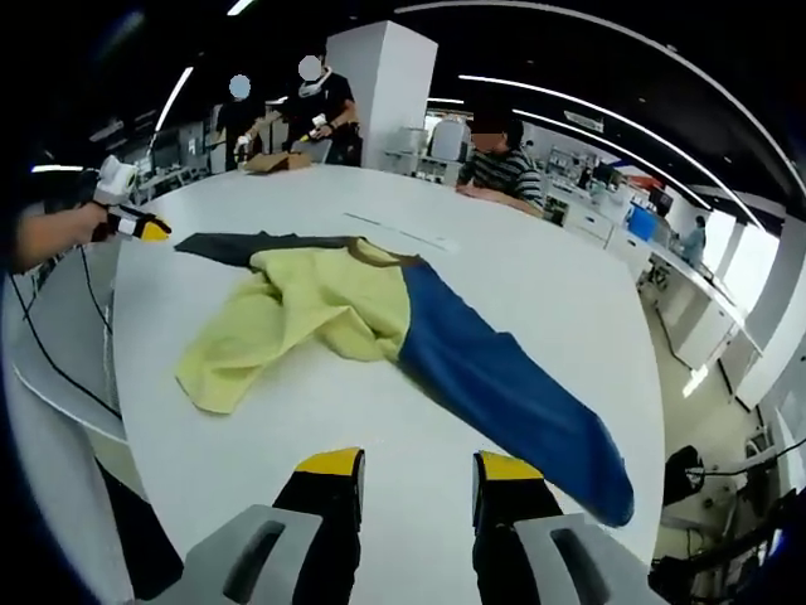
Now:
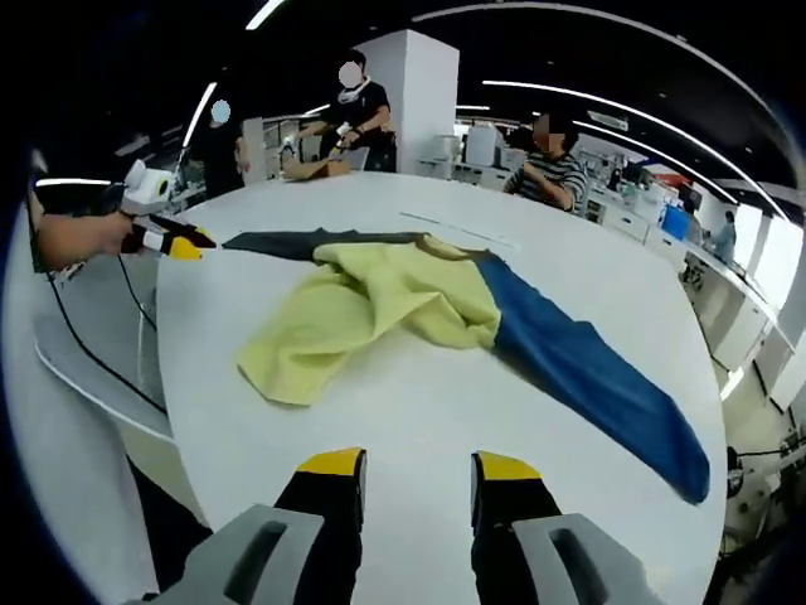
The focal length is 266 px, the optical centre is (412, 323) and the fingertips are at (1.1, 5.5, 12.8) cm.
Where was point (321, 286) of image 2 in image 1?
[252, 296]
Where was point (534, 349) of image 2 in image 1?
[438, 366]
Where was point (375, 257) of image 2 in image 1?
[303, 266]
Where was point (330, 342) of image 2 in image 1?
[249, 356]
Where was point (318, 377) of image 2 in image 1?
[236, 389]
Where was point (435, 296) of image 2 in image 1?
[344, 310]
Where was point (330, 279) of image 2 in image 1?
[259, 288]
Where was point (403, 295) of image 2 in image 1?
[317, 308]
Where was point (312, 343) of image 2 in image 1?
[234, 356]
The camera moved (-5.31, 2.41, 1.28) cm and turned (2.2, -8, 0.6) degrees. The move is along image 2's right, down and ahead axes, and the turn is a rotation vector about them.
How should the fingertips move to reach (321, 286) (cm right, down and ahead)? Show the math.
Same point in image 1: (252, 296)
Lens distortion: too large to triangulate
Depth by eye ~ 29.6 cm
Right of the camera ~ -10.6 cm
Down from the camera ~ -4.4 cm
Offset = (right, down, depth) - fingertips = (-10.6, -4.4, 29.6) - (1.1, 5.5, 12.8) = (-11.7, -9.9, 16.8) cm
Between the fingers? no
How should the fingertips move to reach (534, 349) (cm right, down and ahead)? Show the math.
Same point in image 1: (438, 366)
Lens distortion: too large to triangulate
Depth by eye ~ 22.1 cm
Right of the camera ~ 11.0 cm
Down from the camera ~ 2.3 cm
Offset = (right, down, depth) - fingertips = (11.0, 2.3, 22.1) - (1.1, 5.5, 12.8) = (9.9, -3.2, 9.3) cm
Between the fingers? no
